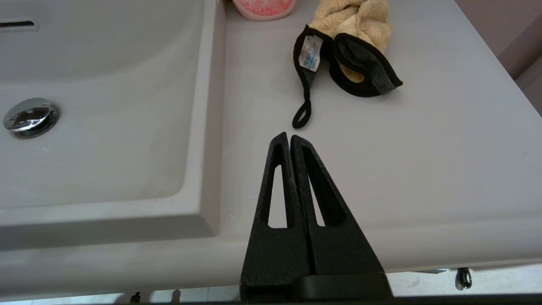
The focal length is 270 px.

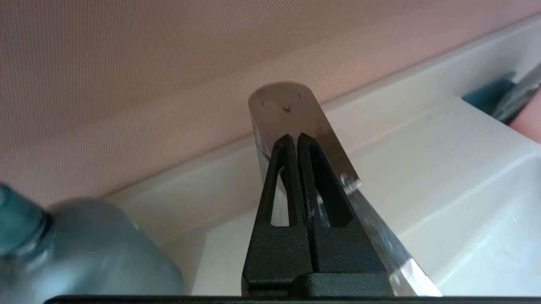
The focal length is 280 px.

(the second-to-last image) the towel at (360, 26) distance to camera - 32.0 cm
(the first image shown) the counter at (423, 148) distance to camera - 30.1 cm
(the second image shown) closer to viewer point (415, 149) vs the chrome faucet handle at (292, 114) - the chrome faucet handle at (292, 114)
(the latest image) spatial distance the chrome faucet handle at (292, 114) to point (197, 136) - 13.2 cm
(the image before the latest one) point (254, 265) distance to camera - 7.1 cm
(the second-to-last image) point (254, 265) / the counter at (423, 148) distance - 29.0 cm
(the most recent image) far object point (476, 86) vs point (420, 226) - point (476, 86)
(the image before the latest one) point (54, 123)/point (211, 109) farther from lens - point (54, 123)
